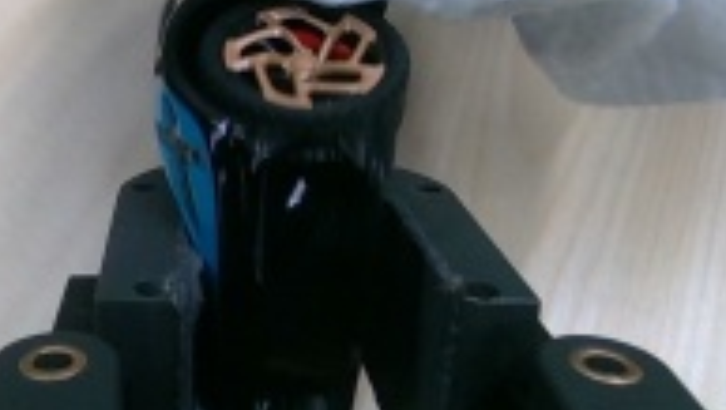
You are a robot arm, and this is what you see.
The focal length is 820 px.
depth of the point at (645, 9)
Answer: 4.1in
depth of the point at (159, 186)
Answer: 3.8in
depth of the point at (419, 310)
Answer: 3.2in
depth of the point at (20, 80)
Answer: 7.2in
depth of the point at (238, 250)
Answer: 3.3in
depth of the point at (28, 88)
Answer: 7.1in
